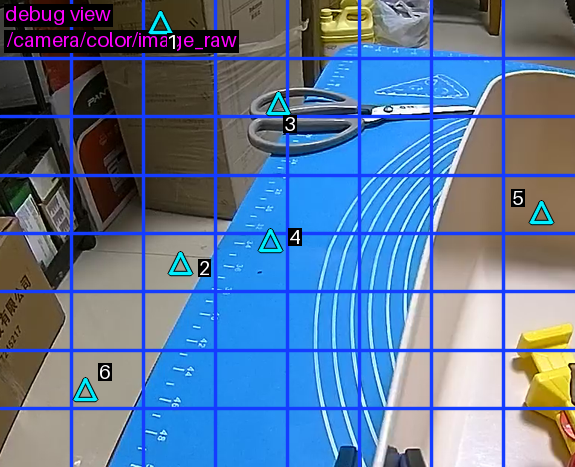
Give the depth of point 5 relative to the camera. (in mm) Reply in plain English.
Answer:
Along the camera's viewing axis, point 5 is 300 millimeters out.
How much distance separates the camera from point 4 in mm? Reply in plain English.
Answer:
Along the camera's viewing axis, point 4 is 357 millimeters out.
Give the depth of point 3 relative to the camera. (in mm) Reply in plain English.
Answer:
The range from the camera to point 3 is 500 millimeters.
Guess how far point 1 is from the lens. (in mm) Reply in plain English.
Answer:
The camera sees point 1 at a depth of 877 millimeters.
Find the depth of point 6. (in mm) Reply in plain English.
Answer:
Point 6 sits 839 millimeters from the camera.
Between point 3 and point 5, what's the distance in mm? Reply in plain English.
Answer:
The 3D distance between point 3 and point 5 comes to 275 millimeters.
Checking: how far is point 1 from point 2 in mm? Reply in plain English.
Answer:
As the crow flies, point 1 to point 2 is 442 millimeters.
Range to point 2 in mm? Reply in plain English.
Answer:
In this image, the depth of point 2 is roughly 1041 millimeters.
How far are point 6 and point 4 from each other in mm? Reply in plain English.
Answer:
The straight-line distance between point 6 and point 4 is 626 millimeters.
